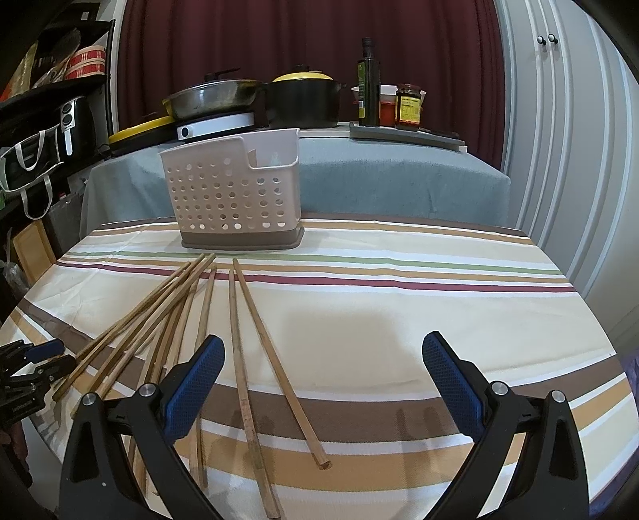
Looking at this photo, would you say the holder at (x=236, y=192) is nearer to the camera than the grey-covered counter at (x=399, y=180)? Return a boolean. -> true
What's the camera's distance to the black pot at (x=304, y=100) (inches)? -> 20.8
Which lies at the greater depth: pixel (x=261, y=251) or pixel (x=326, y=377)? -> pixel (x=261, y=251)
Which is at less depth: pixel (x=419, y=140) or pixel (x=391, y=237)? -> pixel (x=391, y=237)
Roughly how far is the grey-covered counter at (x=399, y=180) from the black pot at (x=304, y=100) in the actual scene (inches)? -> 13.3
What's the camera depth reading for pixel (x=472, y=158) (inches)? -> 18.7
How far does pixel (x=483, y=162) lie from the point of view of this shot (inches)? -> 18.5
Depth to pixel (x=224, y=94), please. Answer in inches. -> 19.7
